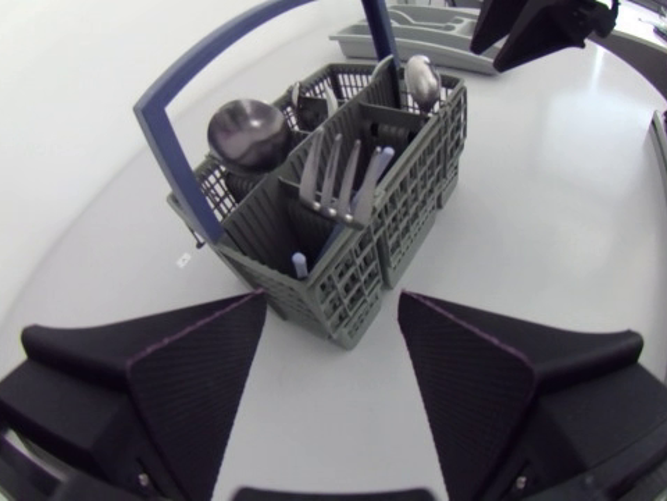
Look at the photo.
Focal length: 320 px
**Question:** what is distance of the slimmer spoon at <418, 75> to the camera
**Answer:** It's about 19.1 centimeters away.

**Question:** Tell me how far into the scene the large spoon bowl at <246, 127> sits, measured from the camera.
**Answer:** The depth is 14.3 centimeters.

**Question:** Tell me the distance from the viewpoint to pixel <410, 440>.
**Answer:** Maybe 18.9 centimeters.

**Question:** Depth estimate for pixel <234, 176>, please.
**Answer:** Around 23.1 centimeters.

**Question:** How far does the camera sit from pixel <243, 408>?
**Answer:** Approximately 22.9 centimeters.

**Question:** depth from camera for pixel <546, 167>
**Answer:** 29.2 centimeters from the camera.

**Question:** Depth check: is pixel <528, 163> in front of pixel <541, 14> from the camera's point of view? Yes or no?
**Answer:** no

